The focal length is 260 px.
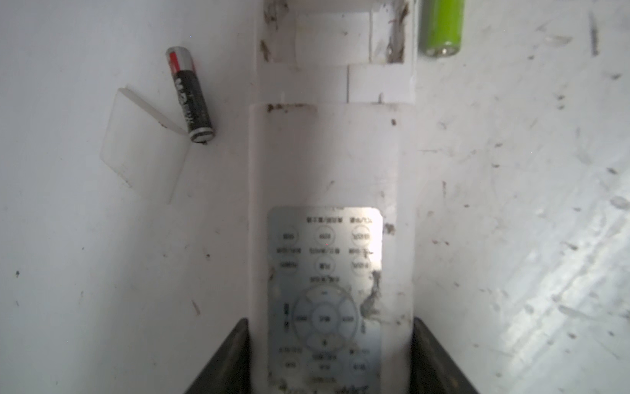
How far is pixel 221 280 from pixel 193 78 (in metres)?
0.09

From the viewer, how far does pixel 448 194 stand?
8.5cm

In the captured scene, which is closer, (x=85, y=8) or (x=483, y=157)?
(x=483, y=157)

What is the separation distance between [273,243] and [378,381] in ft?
0.17

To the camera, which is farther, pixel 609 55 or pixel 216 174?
pixel 216 174

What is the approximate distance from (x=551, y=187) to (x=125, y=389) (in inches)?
9.70

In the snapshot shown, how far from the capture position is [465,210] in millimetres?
84

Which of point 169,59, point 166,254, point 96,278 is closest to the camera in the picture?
point 169,59

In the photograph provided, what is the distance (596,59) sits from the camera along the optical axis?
0.215 feet

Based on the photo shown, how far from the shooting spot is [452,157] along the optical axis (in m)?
0.08

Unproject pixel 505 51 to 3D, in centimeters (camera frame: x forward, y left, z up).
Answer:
(7.4, -5.9, 4.2)

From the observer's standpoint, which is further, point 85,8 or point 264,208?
point 85,8

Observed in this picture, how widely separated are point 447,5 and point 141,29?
15.1 cm

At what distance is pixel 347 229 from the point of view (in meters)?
0.08

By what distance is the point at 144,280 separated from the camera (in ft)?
0.52

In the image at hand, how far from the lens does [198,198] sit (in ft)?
0.44

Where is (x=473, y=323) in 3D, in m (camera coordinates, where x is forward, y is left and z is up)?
(0.088, -0.055, -0.040)

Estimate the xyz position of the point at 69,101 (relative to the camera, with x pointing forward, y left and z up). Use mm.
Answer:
(173, 158, 58)

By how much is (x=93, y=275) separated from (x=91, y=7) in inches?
6.12

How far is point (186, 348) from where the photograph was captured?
0.15 metres

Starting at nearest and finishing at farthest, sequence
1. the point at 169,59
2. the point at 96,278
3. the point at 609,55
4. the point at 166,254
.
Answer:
the point at 609,55, the point at 169,59, the point at 166,254, the point at 96,278

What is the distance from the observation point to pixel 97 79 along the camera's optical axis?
15.9 cm

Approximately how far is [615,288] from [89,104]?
0.26 meters
